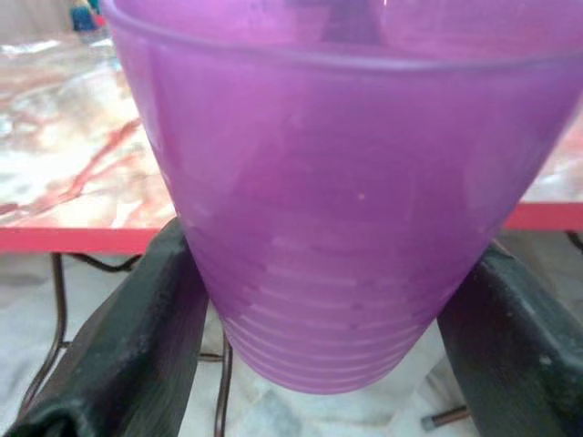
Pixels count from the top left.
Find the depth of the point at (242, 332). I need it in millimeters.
I'd estimate 82 millimeters.
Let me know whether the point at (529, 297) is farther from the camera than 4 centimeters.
yes
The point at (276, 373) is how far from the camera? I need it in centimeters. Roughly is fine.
I'd say 9 centimeters.
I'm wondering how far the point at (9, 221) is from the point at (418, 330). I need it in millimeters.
Around 276 millimeters.
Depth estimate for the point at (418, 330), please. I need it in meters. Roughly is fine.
Looks like 0.08 meters.
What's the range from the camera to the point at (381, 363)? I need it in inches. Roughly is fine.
Roughly 3 inches from the viewpoint.
